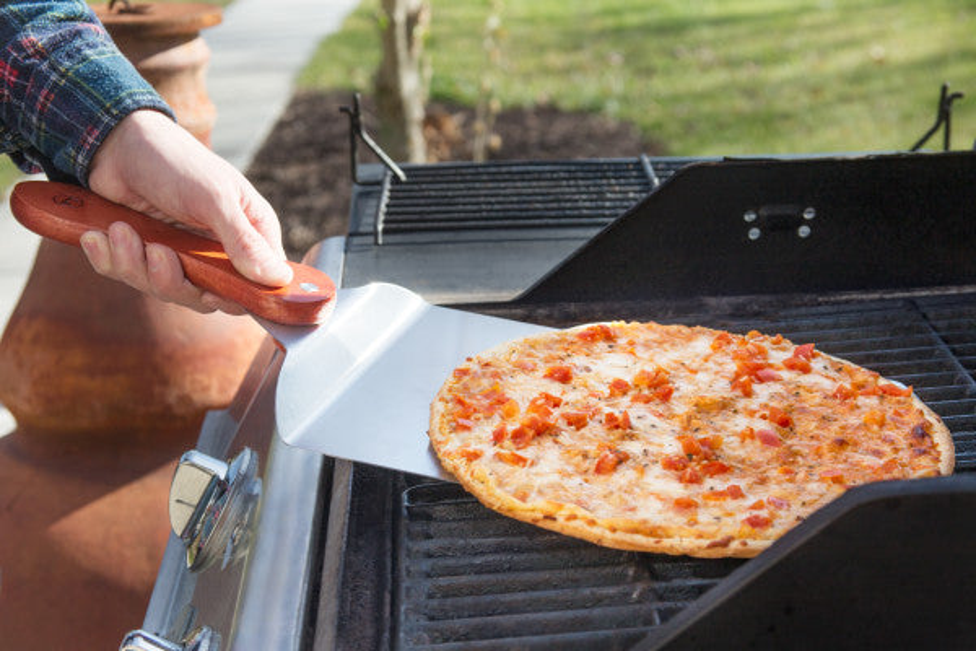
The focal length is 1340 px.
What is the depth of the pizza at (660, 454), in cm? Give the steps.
Endpoints: (428, 418), (954, 464)
Actual size: about 32.4 cm
Size in pixels = sqrt((954 - 428)^2 + (464 - 418)^2) = 528 px
Depth = focal length * actual size / size in pixels = 1340 * 32.4 / 528 = 82.2 cm
